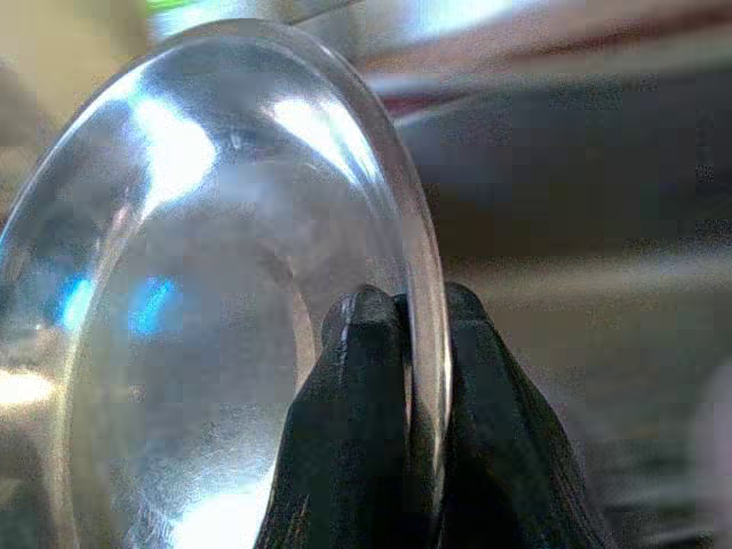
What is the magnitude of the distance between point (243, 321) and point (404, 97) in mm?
175

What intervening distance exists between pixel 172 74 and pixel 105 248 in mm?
75

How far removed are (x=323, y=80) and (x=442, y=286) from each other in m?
0.05

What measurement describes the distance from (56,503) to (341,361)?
143 mm

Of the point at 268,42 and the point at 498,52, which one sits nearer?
the point at 268,42

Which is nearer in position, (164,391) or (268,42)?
(268,42)

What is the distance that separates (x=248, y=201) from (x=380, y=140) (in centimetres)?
7.4

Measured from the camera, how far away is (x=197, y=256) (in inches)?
6.10

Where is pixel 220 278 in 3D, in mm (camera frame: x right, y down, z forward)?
(-45, 3, 145)

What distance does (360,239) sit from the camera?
0.371 feet

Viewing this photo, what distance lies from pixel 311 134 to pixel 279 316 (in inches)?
1.97

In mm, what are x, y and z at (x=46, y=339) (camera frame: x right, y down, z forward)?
(-118, 27, 170)

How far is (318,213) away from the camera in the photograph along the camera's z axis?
125 millimetres

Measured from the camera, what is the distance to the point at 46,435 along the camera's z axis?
0.16 meters

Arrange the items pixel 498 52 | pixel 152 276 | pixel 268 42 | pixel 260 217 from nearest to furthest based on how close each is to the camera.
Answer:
1. pixel 268 42
2. pixel 260 217
3. pixel 152 276
4. pixel 498 52

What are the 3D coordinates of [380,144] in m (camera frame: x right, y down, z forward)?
(0.003, -0.022, 0.083)

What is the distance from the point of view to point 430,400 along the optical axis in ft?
0.22

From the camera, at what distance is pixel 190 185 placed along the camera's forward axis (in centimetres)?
16.0

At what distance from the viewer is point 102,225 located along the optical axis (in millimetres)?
173

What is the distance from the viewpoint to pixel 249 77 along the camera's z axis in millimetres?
125

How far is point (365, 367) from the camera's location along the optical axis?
0.07 metres

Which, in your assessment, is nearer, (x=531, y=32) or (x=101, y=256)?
(x=101, y=256)

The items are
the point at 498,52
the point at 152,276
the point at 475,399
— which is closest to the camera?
the point at 475,399
